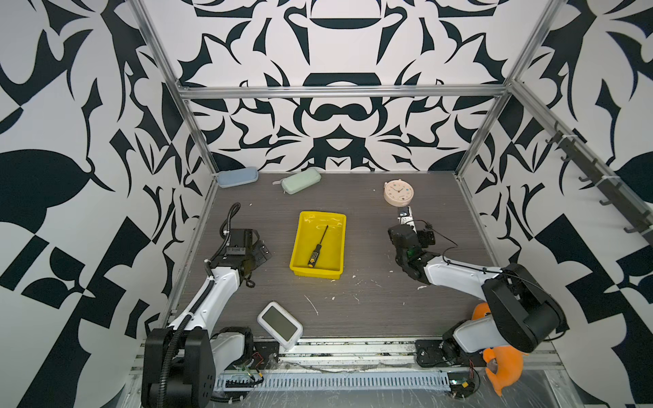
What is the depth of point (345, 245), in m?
0.92
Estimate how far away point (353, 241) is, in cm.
93.9
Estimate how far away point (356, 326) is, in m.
0.81
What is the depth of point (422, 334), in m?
0.79
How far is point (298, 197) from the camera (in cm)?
115.8
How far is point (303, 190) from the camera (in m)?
1.17
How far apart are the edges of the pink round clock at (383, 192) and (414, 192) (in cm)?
13.9
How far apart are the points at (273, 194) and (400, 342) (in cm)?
75.2
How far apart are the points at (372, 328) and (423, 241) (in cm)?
31.6
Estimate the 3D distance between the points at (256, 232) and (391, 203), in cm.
61.2
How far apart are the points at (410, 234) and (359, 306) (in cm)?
32.7
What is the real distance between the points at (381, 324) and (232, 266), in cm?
50.8
